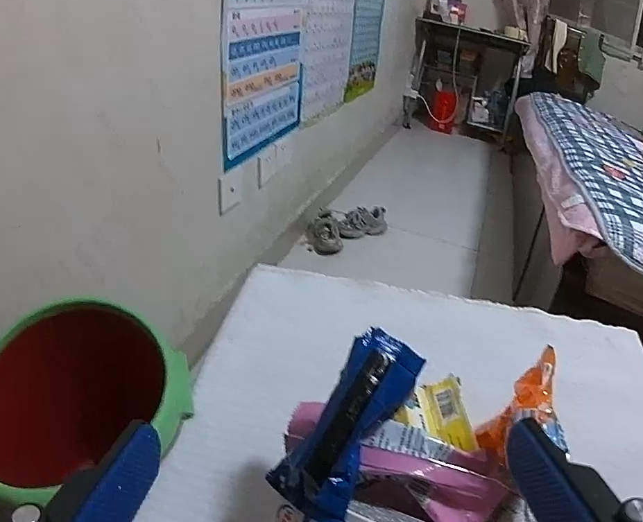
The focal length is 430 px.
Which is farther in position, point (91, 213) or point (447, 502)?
point (91, 213)

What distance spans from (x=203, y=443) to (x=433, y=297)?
31.3cm

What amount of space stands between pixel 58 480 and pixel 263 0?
968mm

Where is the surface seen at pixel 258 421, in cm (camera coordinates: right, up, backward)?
(-5.6, -14.0, -35.4)

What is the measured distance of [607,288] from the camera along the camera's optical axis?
0.705 m

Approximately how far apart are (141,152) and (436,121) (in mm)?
2302

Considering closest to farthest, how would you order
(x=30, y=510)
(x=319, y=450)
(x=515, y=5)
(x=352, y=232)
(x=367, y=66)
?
(x=30, y=510), (x=319, y=450), (x=352, y=232), (x=367, y=66), (x=515, y=5)

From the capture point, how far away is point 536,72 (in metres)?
2.389

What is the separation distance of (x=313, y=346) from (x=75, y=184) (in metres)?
0.408

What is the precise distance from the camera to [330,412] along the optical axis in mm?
237

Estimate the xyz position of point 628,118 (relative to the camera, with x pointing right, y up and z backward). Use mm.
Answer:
(2118, 1065, -2305)

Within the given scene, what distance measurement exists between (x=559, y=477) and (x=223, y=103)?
0.876 metres

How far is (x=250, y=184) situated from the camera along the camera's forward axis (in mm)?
1044

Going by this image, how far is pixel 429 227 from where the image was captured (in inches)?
61.52

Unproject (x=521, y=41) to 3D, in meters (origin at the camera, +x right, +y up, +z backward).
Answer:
(1.163, 1.345, -2.112)

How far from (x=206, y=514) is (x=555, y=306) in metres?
0.727

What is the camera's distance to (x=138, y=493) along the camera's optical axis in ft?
0.290

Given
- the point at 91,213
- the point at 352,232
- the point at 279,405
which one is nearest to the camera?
the point at 279,405

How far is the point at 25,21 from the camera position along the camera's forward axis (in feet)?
1.173

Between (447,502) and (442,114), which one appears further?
(442,114)

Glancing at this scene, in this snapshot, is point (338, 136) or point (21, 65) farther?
point (338, 136)

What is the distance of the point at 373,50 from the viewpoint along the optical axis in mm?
1659

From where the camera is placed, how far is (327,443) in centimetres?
23.0
